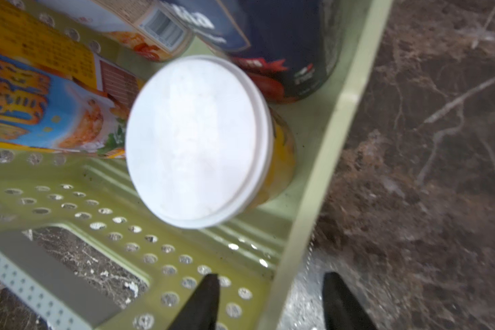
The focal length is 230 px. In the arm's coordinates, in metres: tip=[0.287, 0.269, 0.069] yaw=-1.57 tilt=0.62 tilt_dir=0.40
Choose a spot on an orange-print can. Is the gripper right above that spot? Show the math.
Orange-print can: pixel (210, 146)
Where the gripper would land: (293, 248)
Error right in the picture ≈ -0.019 m
Error up in the picture ≈ 0.053 m
Picture right, in the arm's axes = (cos(yaw), sin(yaw)) = (cos(-1.57), sin(-1.57)) = (0.001, -1.000)
Picture up, in the arm's axes = (-sin(yaw), cos(yaw)) = (1.000, 0.001)
Move = error right · picture right + error up · picture up = -0.019 · (0.001, -1.000) + 0.053 · (1.000, 0.001) = (0.053, 0.019) m
New position = tip + move = (0.287, 0.269) + (0.053, 0.019) = (0.340, 0.288) m
Distance to move = √(0.053² + 0.019²) = 0.056 m
Lined up (within 0.02 m)? 0.056 ≥ 0.02, so no
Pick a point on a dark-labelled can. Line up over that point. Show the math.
Dark-labelled can: pixel (258, 3)
Where the gripper would land: (293, 248)
Error right in the picture ≈ 0.006 m (measured parallel to the ground, though from here the point appears left of the landing spot)
Error up in the picture ≈ 0.091 m
Picture right, in the arm's axes = (cos(yaw), sin(yaw)) = (cos(-1.57), sin(-1.57)) = (0.001, -1.000)
Picture up, in the arm's axes = (-sin(yaw), cos(yaw)) = (1.000, 0.001)
Move = error right · picture right + error up · picture up = 0.006 · (0.001, -1.000) + 0.091 · (1.000, 0.001) = (0.091, -0.006) m
New position = tip + move = (0.287, 0.269) + (0.091, -0.006) = (0.378, 0.263) m
Distance to move = √(0.091² + (-0.006)²) = 0.091 m
Lined up already (within 0.02 m)? 0.091 ≥ 0.02, so no
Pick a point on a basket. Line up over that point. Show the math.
Basket: pixel (13, 191)
Where the gripper would land: (293, 248)
Error right in the picture ≈ -0.175 m
Error up in the picture ≈ 0.034 m
Picture right, in the arm's axes = (cos(yaw), sin(yaw)) = (cos(-1.57), sin(-1.57)) = (0.001, -1.000)
Picture up, in the arm's axes = (-sin(yaw), cos(yaw)) = (1.000, 0.001)
Move = error right · picture right + error up · picture up = -0.175 · (0.001, -1.000) + 0.034 · (1.000, 0.001) = (0.034, 0.175) m
New position = tip + move = (0.287, 0.269) + (0.034, 0.175) = (0.321, 0.444) m
Distance to move = √(0.034² + 0.175²) = 0.178 m
Lined up already (within 0.02 m)? 0.178 ≥ 0.02, so no
